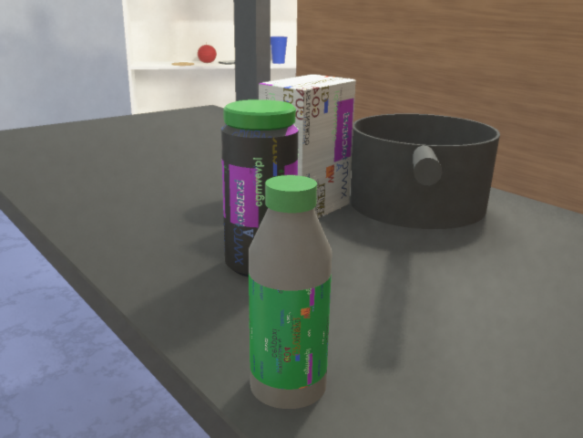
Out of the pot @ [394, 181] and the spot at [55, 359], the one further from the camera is the spot at [55, 359].
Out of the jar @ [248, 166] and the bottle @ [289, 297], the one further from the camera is the jar.
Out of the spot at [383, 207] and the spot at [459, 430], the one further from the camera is the spot at [383, 207].
